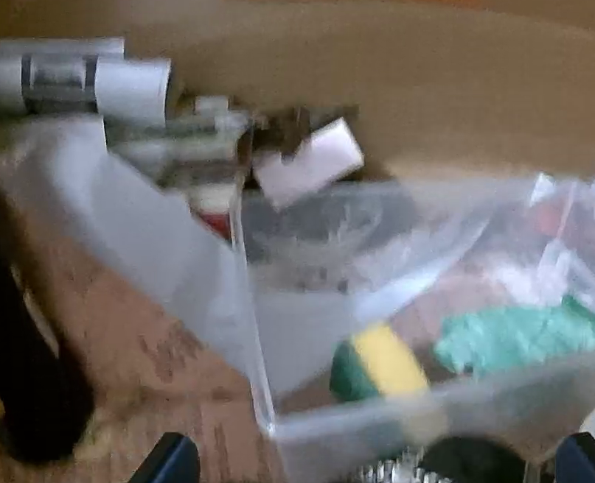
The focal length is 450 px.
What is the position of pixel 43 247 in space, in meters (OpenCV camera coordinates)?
(-0.130, -0.002, 0.205)

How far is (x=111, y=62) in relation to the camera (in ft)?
0.69

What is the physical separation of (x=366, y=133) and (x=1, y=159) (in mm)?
287

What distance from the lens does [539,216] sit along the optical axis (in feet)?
1.05

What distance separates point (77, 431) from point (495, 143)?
40.8 cm

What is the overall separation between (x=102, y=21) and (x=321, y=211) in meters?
0.24

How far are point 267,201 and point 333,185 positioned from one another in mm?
72

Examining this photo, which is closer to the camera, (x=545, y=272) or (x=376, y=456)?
(x=376, y=456)

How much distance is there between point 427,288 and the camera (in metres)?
0.31

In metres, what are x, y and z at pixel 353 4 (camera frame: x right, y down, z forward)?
(0.036, -0.191, 0.325)

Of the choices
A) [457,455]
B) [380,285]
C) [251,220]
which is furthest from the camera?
[380,285]

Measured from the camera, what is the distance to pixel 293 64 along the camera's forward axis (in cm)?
34.9

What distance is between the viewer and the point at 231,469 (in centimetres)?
20.2

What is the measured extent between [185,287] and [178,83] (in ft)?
0.55

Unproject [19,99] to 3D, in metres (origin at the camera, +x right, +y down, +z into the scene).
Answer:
(-0.157, -0.084, 0.210)

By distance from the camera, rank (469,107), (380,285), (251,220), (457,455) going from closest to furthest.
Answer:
(457,455) < (251,220) < (380,285) < (469,107)

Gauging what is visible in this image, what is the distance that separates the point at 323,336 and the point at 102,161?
16.6 centimetres

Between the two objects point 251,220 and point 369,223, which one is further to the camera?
point 369,223

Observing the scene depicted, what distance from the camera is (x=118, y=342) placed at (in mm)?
227

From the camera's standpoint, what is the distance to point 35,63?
0.664ft

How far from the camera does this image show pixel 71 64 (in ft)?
0.68

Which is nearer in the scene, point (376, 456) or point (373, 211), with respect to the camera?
point (376, 456)

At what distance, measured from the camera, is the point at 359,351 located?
0.680 ft
